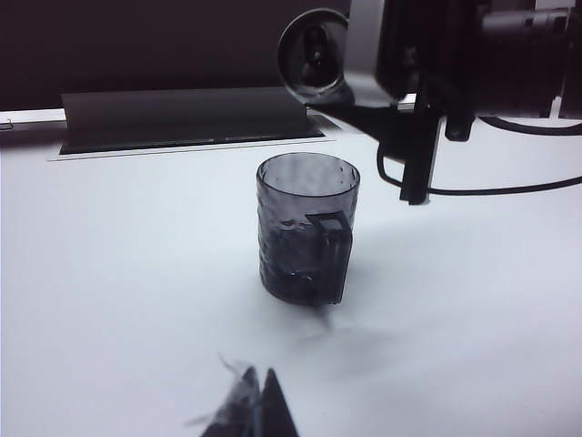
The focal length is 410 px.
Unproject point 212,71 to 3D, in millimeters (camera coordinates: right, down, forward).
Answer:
(-134, -229, 642)

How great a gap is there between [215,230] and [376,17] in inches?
10.74

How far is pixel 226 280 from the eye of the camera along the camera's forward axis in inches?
13.47

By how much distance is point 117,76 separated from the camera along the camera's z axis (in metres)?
0.606

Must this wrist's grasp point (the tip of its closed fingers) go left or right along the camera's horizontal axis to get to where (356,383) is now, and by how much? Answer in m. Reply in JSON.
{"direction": "right", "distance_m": 0.046}

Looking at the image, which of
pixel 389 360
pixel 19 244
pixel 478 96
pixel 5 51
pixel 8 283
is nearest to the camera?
pixel 478 96

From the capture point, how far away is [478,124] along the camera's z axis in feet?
2.392

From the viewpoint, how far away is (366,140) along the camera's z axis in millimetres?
636

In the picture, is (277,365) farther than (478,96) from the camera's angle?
Yes

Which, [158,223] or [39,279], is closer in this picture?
[39,279]

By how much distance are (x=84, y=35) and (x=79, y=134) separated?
0.437ft

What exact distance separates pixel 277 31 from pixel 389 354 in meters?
0.532

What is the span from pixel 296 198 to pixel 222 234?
14.9 cm

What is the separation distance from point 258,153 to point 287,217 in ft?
1.018

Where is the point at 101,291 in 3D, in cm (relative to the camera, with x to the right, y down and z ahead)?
(-15.4, 5.6, 32.4)

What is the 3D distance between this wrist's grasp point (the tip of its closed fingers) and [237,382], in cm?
17.9

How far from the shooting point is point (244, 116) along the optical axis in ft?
2.179

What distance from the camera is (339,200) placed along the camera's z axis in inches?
10.98

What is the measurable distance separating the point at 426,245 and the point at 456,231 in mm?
47

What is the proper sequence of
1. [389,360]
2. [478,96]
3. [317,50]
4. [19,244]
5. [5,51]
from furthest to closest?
[5,51], [19,244], [389,360], [317,50], [478,96]

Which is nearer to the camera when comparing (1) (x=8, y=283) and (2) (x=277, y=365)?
(2) (x=277, y=365)

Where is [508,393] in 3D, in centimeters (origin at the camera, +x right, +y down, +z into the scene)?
(13.2, 11.0, 26.1)

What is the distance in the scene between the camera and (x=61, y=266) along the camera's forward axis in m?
0.348

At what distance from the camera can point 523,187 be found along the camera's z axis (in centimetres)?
49.4

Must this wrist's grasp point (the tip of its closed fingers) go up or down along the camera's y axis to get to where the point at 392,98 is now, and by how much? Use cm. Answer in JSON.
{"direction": "up", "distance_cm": 9.4}

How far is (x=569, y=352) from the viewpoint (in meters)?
0.292

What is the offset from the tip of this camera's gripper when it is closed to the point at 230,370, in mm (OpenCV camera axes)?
(-35, 60, 172)
